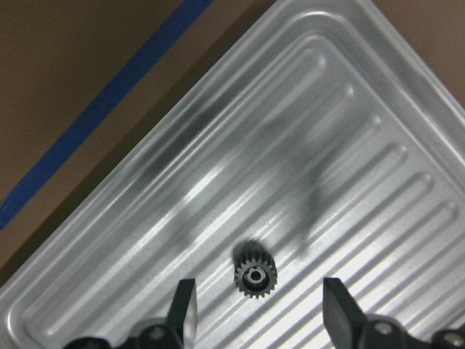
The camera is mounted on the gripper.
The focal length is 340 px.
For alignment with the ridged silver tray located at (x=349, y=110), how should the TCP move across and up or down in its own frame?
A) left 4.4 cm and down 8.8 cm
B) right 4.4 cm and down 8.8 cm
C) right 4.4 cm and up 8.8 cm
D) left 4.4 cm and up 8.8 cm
C

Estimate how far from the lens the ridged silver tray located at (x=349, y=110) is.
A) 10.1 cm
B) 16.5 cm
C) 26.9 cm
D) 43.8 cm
B

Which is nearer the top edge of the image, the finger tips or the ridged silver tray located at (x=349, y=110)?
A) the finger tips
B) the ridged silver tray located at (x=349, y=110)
B

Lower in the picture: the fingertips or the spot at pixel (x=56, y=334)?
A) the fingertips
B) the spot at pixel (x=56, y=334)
B

